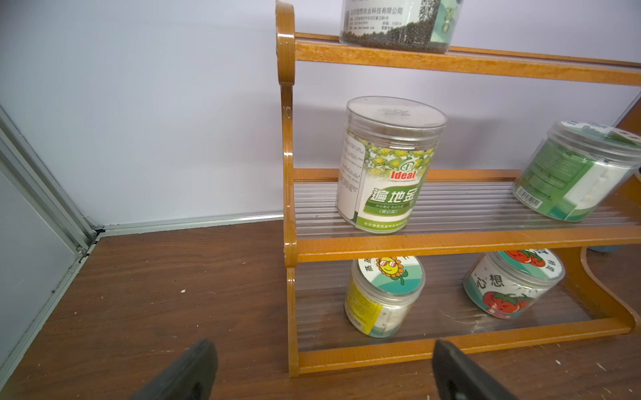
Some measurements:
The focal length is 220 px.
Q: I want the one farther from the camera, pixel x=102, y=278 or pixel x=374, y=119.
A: Pixel x=102, y=278.
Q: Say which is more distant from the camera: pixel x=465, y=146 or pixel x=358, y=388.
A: Pixel x=465, y=146.
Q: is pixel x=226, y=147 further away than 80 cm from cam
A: No.
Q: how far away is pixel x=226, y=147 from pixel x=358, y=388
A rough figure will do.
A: 40 cm.
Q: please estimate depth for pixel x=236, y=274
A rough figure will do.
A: 37 cm.
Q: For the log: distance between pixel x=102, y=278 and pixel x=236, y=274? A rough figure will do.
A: 21 cm.
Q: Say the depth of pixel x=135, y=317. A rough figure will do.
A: 31 cm.
